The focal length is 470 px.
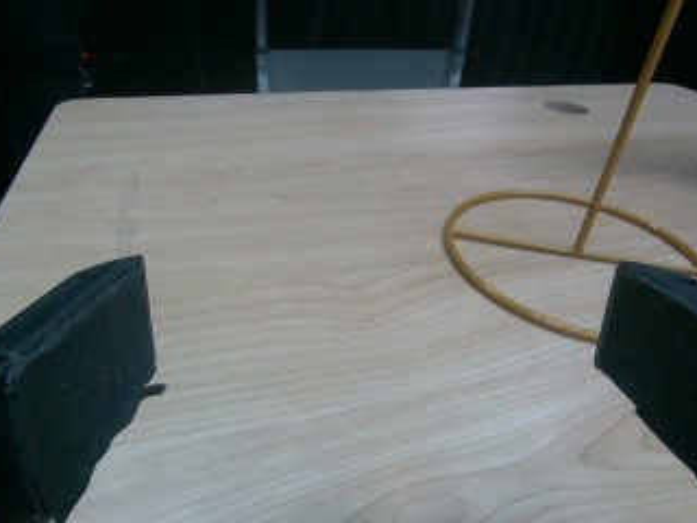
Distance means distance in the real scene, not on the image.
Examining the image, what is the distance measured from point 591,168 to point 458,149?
0.113 m

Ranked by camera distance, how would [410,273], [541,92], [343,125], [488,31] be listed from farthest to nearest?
[488,31] > [541,92] > [343,125] > [410,273]

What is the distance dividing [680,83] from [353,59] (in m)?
1.033

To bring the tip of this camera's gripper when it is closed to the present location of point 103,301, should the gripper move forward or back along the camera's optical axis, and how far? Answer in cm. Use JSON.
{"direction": "back", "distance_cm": 4.1}

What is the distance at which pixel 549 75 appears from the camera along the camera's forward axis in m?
2.476

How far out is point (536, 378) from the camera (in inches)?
8.34

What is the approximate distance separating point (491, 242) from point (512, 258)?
0.060 feet

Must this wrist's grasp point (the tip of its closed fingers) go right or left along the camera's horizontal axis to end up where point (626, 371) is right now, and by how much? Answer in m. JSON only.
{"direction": "right", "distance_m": 0.046}

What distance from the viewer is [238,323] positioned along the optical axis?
0.739 feet

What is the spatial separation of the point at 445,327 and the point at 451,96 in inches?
16.15

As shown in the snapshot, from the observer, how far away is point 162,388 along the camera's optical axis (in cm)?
18.9

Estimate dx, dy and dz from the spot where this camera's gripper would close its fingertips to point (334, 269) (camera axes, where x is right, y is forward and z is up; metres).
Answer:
(-0.014, 0.155, 0.002)

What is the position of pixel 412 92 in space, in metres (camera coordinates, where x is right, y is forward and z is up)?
(0.077, 0.574, 0.204)

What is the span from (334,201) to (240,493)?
21.4cm

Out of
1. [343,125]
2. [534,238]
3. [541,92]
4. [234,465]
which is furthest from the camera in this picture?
[541,92]

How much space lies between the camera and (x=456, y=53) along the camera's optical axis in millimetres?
1783

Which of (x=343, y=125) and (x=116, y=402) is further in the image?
(x=343, y=125)

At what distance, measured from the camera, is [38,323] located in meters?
0.063

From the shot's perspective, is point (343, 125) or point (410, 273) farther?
point (343, 125)

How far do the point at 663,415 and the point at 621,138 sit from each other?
0.707ft

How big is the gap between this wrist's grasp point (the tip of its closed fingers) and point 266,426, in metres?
0.096

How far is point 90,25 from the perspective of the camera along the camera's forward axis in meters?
1.666

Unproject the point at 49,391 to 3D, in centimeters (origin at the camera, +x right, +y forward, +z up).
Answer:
(-3.9, 5.9, -1.7)

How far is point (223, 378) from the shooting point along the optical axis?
0.197 metres

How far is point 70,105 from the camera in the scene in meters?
0.462

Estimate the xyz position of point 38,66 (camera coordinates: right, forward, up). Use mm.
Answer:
(-787, 1155, 495)

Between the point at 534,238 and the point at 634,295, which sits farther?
the point at 534,238
